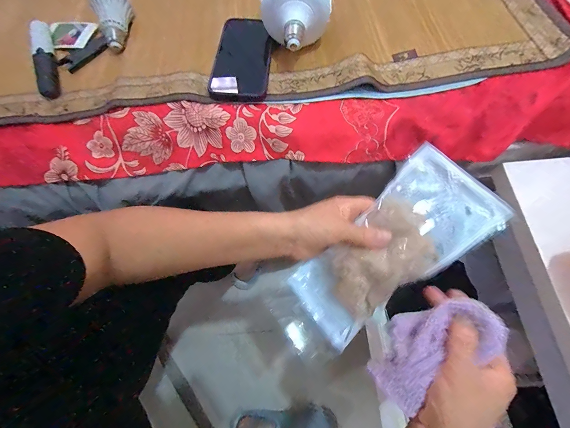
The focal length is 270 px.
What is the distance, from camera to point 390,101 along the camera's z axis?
1.142 ft

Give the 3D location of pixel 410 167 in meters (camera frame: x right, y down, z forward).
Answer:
(0.140, -0.052, 0.295)

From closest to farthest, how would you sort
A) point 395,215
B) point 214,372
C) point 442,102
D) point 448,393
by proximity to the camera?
point 448,393 → point 395,215 → point 442,102 → point 214,372

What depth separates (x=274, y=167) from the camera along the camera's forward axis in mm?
363

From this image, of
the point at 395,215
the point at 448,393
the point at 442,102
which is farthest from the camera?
the point at 442,102

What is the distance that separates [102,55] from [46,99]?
0.101m

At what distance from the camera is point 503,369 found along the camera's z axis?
0.732 ft

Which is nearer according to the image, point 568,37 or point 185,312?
point 568,37

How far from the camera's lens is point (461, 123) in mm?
332

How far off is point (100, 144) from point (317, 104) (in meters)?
0.296

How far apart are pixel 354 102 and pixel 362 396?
710 mm

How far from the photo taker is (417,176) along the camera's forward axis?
0.952 ft

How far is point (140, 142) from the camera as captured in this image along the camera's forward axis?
35.4 cm

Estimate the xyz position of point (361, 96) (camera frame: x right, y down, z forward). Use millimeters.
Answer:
(102, -156, 353)

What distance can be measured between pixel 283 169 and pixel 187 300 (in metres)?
0.532

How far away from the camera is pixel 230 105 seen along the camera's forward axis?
0.349m

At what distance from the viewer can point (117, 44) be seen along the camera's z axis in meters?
0.392

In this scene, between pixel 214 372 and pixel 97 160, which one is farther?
pixel 214 372

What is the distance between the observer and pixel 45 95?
0.364 m

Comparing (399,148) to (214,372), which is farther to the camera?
(214,372)

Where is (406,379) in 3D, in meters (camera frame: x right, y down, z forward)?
(0.109, 0.148, 0.237)

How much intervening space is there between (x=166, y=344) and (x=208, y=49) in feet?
2.244

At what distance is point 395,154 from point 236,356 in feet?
2.081
